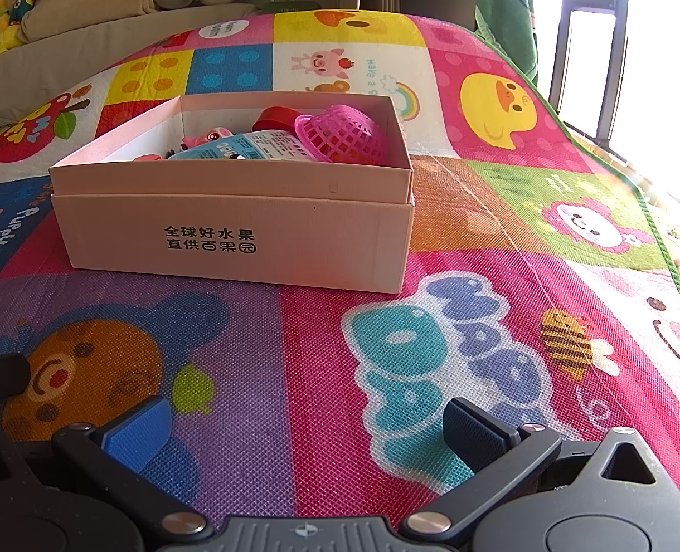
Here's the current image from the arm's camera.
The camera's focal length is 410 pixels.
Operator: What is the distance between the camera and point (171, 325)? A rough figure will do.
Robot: Depth: 189 mm.
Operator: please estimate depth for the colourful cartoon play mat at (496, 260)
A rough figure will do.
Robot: The depth is 253 mm.
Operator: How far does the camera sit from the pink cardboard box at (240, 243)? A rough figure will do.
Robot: Approximately 204 mm.
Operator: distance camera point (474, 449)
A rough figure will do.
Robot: That's 114 mm.
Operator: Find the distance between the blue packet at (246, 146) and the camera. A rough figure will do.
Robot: About 276 mm from the camera.
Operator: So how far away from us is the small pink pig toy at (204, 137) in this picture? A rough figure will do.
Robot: Maybe 308 mm.
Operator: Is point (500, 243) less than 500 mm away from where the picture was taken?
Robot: yes
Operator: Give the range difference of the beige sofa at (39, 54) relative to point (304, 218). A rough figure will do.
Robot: 713 mm, approximately.
